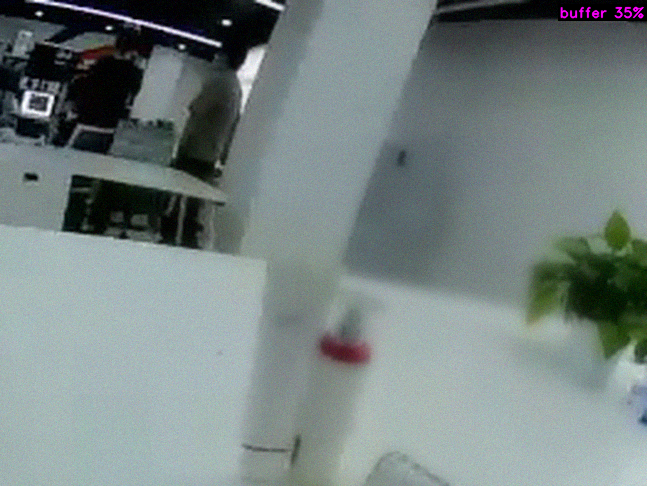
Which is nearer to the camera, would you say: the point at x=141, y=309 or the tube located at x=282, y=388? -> That would be the tube located at x=282, y=388.
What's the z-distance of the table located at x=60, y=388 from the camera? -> I'd estimate 44.8 cm.
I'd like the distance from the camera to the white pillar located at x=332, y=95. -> About 287.9 cm.
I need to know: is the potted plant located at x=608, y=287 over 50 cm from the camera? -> yes
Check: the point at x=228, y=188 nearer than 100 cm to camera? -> no
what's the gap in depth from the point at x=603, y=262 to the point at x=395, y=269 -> That's about 265.8 cm.
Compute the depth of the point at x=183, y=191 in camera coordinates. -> The camera is 244.6 cm from the point at x=183, y=191.
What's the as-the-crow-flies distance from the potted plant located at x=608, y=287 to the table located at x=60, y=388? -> The distance is about 101.2 cm.
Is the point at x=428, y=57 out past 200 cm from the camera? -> yes
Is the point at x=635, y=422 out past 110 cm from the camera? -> no
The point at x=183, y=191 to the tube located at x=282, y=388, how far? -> Roughly 219.1 cm in a straight line.
